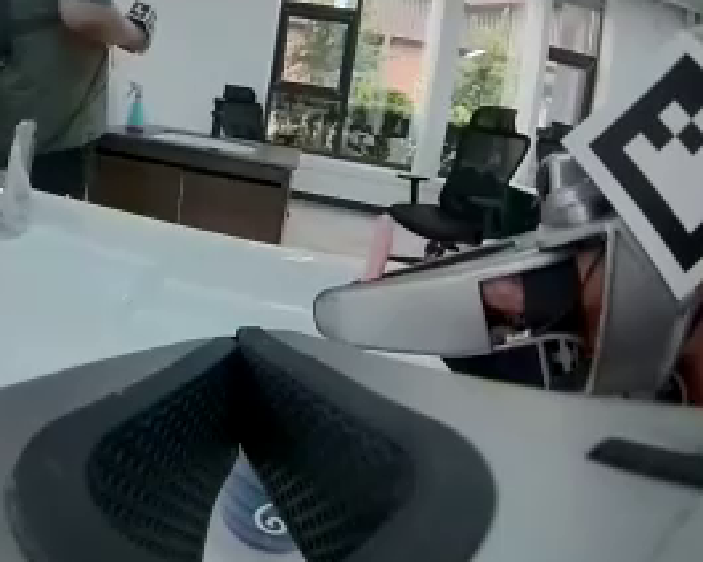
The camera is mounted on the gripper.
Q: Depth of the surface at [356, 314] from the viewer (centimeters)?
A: 17.5
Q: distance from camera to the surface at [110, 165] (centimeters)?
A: 119.9
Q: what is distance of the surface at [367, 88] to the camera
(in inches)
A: 138.7
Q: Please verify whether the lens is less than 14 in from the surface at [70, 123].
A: Nope
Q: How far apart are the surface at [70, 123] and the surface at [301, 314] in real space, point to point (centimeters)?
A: 87.4
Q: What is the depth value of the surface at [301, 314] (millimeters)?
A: 417
